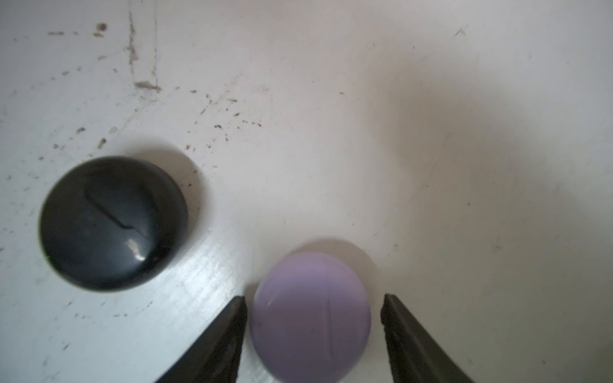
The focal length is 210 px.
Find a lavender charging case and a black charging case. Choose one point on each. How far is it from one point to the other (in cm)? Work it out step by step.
Lavender charging case: pixel (310, 318), depth ≈ 8.2 cm
Black charging case: pixel (112, 222), depth ≈ 7.8 cm
Offset in the image plane ≈ 8.0 cm
Depth offset = 8.2 - 7.8 = 0.4 cm
Total distance = √(offset in the image plane² + depth offset²) = √(8.0² + 0.4²) = 8.0 cm
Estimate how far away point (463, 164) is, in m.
0.112
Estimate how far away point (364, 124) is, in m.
0.108
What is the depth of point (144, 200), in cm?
8.0
